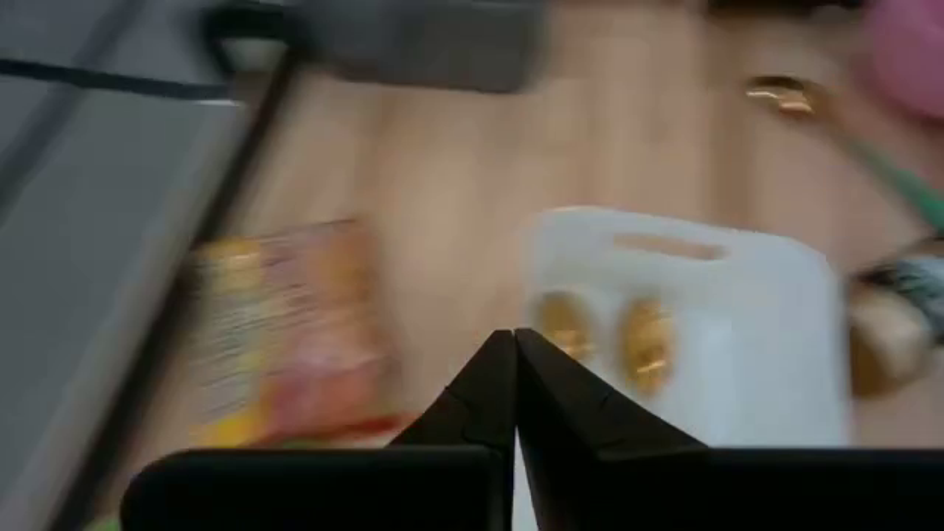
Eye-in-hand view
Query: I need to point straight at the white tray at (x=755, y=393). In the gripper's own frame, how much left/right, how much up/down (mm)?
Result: right: 138 millimeters, down: 91 millimeters
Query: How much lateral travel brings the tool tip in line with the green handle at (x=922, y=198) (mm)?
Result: right: 284 millimeters
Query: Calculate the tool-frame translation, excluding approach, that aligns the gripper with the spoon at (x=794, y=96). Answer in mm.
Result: right: 227 millimeters, up: 57 millimeters
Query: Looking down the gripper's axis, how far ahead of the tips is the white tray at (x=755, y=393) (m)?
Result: 0.116 meters
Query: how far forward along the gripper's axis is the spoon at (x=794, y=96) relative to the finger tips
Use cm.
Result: 27.9 centimeters
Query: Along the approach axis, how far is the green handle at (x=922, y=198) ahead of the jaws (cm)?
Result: 21.3 centimeters
